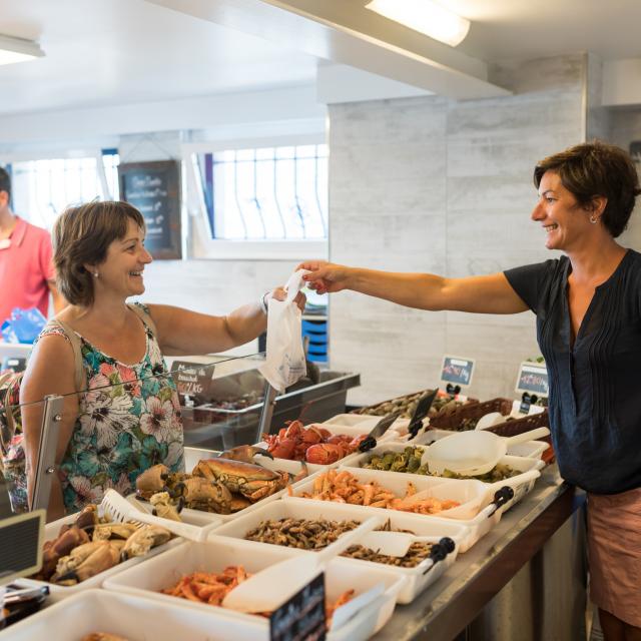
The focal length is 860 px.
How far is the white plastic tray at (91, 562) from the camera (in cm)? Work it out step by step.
Edge pixels: (25, 585), (171, 531)
Physical size ≈ 28.8 cm
Size in pixels = √((171 − 25)² + (585 − 531)²) = 156 px
Depth = focal length × physical size / size in pixels = 860 × 28.8 / 156 = 158.8 cm
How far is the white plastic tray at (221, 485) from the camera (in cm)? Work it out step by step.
Edge pixels: (136, 499), (309, 472)
Physical size ≈ 40.6 cm
Size in pixels = √((309 − 136)² + (499 − 472)²) = 175 px
Depth = focal length × physical size / size in pixels = 860 × 40.6 / 175 = 199.5 cm
